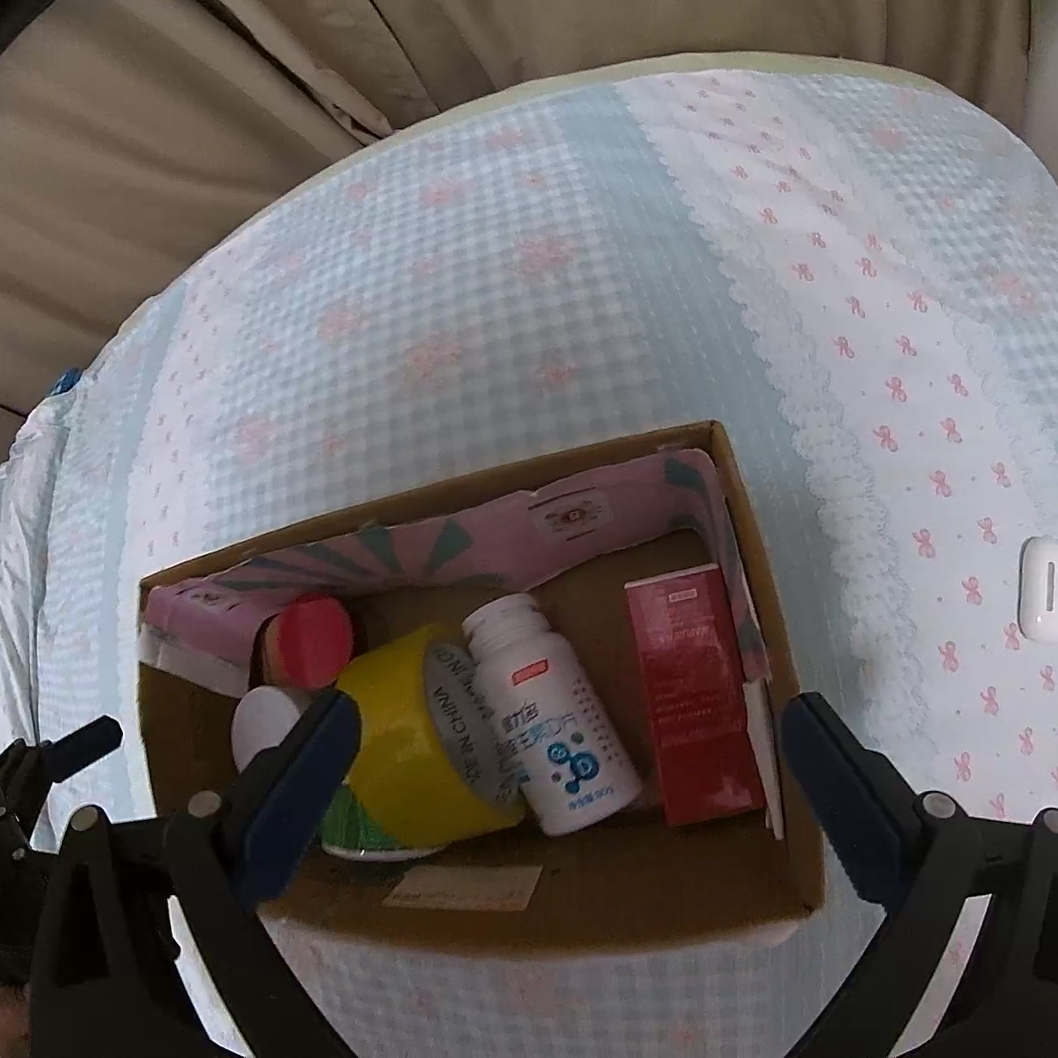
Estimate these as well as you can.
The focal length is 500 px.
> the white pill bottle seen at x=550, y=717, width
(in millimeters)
45 mm.
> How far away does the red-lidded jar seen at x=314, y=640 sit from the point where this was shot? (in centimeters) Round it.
23 cm.
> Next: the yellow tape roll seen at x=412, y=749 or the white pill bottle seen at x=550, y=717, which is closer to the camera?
The yellow tape roll.
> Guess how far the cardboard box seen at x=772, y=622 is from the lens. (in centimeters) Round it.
13 cm.
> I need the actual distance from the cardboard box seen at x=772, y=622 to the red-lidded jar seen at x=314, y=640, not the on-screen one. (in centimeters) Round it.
21 cm.
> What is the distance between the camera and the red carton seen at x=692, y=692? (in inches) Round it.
7 in.
